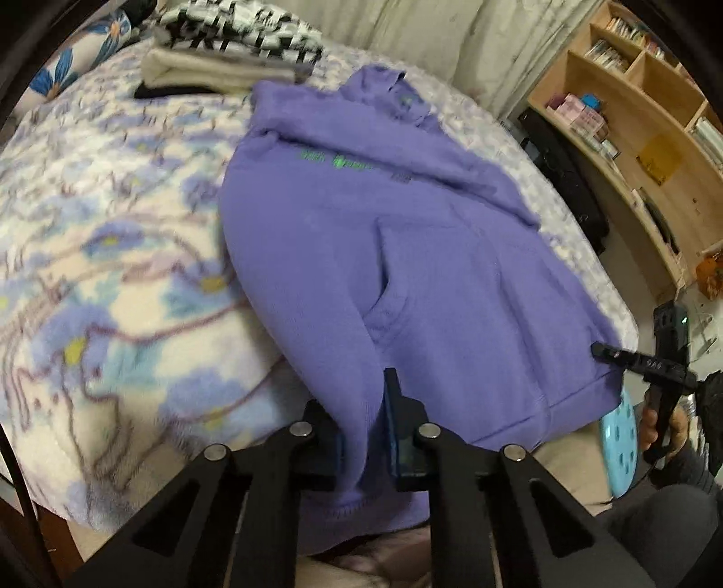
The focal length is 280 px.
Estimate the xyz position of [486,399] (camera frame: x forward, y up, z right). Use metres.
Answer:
(0.153, -0.058, 0.079)

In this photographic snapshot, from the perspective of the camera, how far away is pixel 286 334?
10.6cm

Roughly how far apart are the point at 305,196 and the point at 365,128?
7.59 inches

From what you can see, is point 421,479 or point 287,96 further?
point 287,96

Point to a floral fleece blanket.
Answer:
[113,253]

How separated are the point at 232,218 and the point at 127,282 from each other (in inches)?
2.99

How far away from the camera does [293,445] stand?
7.0 centimetres

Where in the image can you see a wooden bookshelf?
(640, 113)

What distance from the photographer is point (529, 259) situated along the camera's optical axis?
0.941 feet

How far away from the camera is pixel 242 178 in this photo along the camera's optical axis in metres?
0.191

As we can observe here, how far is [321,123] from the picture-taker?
0.280 metres

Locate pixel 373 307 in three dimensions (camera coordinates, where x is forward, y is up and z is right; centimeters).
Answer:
(16.1, -0.1, 0.8)

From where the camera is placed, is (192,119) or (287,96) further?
(287,96)

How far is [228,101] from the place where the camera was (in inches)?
11.56

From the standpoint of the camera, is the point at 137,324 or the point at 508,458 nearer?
the point at 508,458

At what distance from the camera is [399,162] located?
0.303 m

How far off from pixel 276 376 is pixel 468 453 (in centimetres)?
9.1

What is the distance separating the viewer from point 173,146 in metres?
0.201

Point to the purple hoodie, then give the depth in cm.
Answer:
(406, 236), 21.5 cm

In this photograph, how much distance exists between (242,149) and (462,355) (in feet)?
0.819
